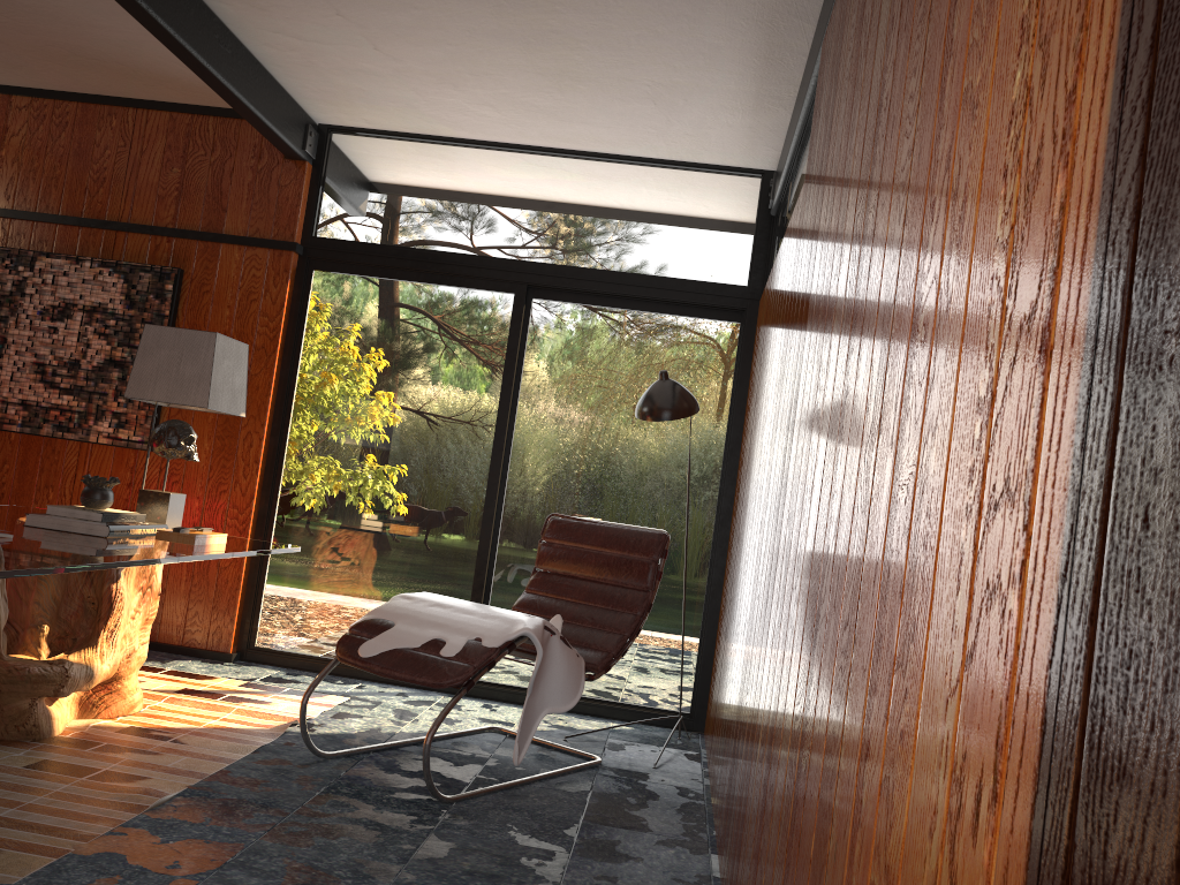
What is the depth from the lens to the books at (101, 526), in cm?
335.8
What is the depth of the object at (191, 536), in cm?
344.1
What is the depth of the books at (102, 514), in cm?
336.5
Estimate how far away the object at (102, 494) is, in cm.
338.1
